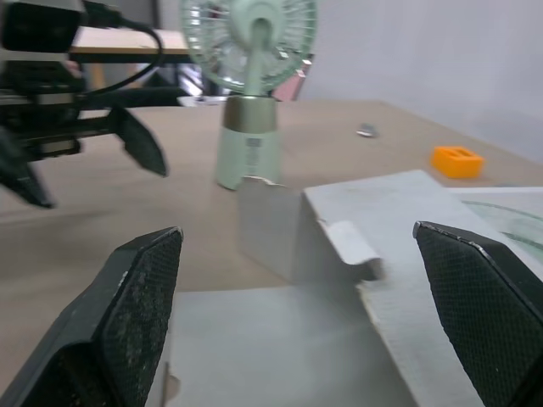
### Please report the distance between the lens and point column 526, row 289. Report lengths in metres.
That's 0.061 m.

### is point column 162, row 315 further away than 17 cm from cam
No

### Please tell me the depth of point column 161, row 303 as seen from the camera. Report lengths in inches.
It's roughly 3.2 in from the lens.

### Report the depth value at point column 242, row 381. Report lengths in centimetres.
The depth is 18.5 cm.

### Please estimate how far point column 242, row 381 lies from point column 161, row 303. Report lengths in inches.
Just about 5.1 in.

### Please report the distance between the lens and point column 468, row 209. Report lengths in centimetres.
Approximately 18.8 cm.

